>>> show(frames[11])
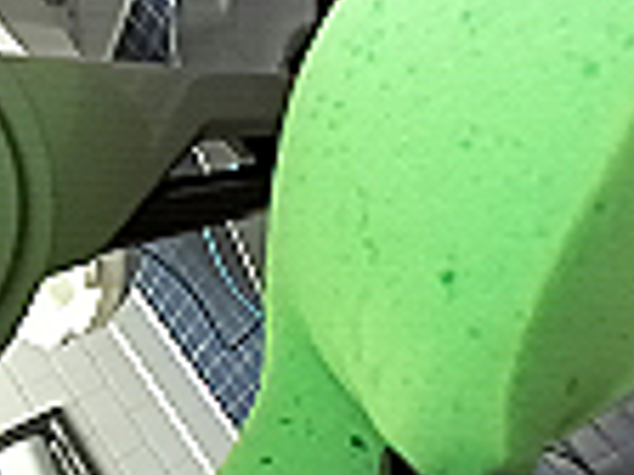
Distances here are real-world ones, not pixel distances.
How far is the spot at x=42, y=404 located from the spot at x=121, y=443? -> Roughly 19.1 centimeters.
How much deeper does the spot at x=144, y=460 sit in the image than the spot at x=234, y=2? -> Roughly 57.5 centimeters.
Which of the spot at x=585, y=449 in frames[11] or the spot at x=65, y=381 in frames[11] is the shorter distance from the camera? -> The spot at x=585, y=449 in frames[11].
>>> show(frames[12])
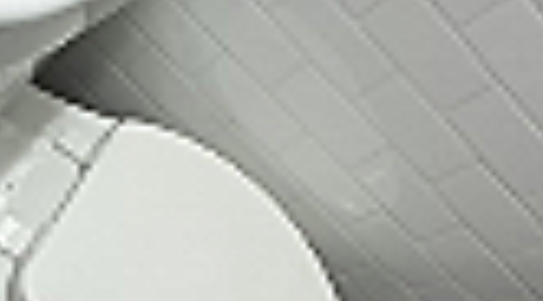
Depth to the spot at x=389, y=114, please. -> Roughly 72.5 centimeters.
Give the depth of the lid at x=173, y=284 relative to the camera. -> Roughly 68.1 centimeters.
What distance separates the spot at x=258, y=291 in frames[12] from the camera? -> Roughly 75.4 centimeters.
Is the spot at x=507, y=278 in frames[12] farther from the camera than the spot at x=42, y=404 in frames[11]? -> Nope.
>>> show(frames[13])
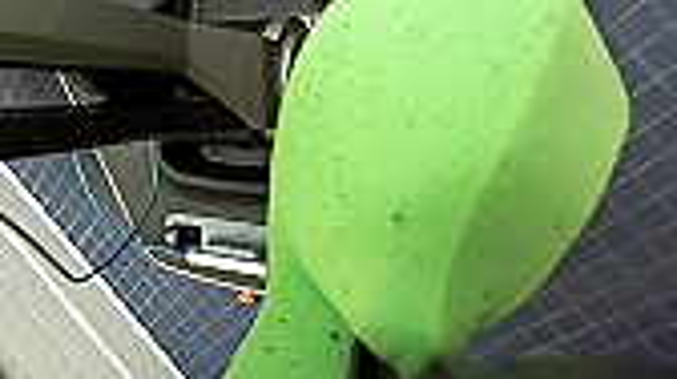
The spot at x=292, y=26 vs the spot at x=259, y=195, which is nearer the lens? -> The spot at x=292, y=26.
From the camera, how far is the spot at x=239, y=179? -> Roughly 41.4 centimeters.
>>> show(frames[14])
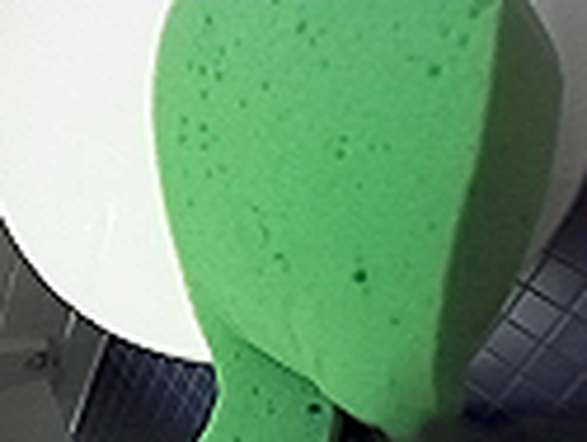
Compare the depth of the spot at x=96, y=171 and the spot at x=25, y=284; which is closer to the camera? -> The spot at x=96, y=171.
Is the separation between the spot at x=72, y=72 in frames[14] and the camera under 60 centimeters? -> Yep.
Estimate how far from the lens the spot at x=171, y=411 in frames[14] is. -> Roughly 98.9 centimeters.
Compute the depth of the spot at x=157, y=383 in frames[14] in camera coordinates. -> Roughly 101.7 centimeters.
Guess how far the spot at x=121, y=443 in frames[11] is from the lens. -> Roughly 115.2 centimeters.
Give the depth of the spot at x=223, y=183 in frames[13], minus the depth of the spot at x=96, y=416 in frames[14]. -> -77.8 centimeters.
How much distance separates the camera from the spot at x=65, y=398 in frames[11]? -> Roughly 113.8 centimeters.
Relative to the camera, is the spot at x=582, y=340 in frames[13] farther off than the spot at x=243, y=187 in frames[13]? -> Yep.
